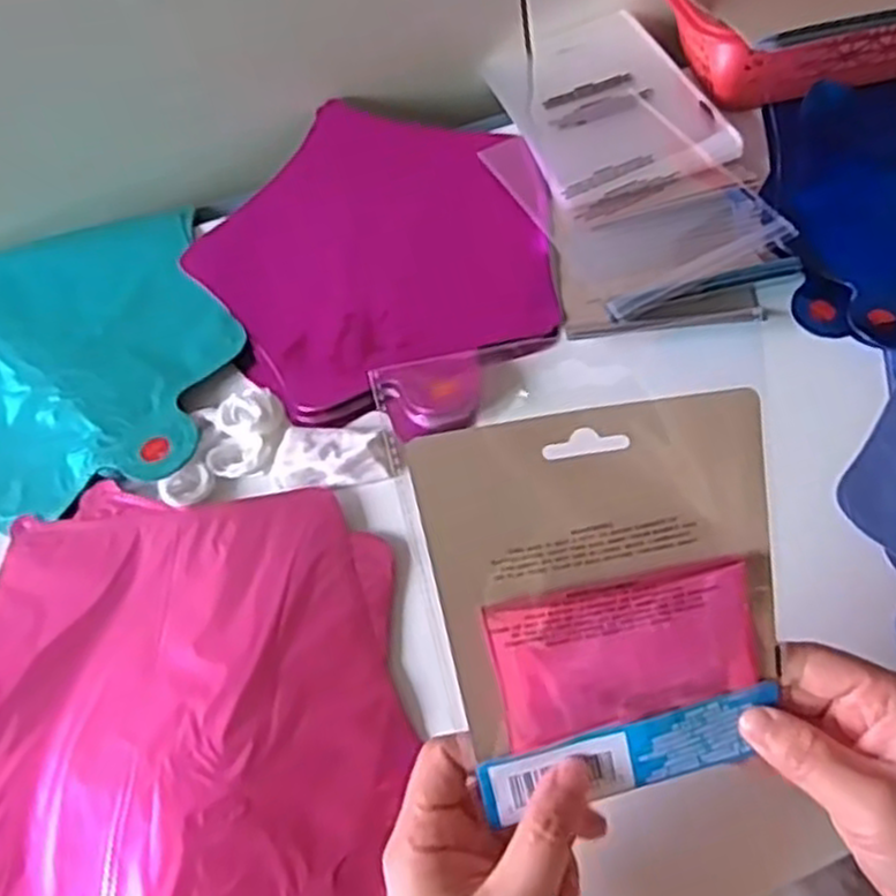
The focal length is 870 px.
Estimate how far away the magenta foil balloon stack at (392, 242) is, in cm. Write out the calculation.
Edge pixels: (185, 271), (520, 139)
Actual span ≈ 22.6 cm
Span in the image = √((520 - 185)² + (271 - 139)²) = 360 px
Distance = focal length × actual span / span in the image = 870 × 22.6 / 360 = 54.6 cm
